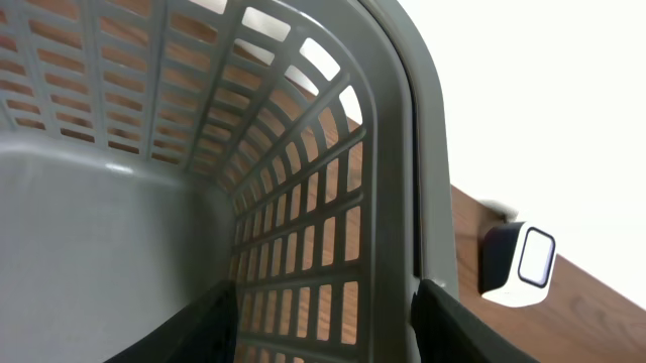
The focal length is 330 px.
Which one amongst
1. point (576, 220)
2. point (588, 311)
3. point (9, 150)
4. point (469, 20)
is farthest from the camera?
point (588, 311)

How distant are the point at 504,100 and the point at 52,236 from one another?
0.482 m

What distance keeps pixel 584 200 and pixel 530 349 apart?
0.255m

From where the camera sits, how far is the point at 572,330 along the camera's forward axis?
59.4 cm

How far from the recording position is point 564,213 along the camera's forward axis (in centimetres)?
54.0

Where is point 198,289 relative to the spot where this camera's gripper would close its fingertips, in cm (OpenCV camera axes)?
(-12.1, 7.0, 21.8)

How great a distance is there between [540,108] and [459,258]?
252mm

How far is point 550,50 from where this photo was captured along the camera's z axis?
338 millimetres

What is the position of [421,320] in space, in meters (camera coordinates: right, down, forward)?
(0.026, 0.037, 0.088)

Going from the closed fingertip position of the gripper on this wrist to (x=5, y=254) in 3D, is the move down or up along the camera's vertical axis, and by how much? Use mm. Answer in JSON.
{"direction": "down", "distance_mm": 21}

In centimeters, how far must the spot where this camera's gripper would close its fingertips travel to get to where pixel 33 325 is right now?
27.4

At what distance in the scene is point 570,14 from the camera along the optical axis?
0.308m

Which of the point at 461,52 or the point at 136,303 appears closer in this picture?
the point at 136,303

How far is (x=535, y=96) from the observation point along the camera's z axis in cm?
38.2

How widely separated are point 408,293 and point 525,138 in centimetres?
41.8

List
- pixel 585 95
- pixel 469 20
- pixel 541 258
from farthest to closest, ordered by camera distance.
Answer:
pixel 541 258 → pixel 585 95 → pixel 469 20

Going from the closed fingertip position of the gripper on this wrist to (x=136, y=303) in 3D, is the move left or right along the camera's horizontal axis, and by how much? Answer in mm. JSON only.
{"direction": "left", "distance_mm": 164}

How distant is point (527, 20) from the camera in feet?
1.056

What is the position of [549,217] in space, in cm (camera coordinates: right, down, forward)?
(38.8, 6.1, 56.2)

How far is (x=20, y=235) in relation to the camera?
0.251 meters

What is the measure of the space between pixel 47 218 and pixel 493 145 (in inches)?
20.13

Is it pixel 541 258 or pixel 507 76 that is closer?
pixel 507 76

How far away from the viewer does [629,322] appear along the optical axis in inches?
27.29

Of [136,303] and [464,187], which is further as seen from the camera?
[464,187]

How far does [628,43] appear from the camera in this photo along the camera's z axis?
31.4cm

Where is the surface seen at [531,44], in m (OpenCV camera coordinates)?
(0.215, -0.143, 0.338)

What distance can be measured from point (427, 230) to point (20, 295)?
0.988 ft
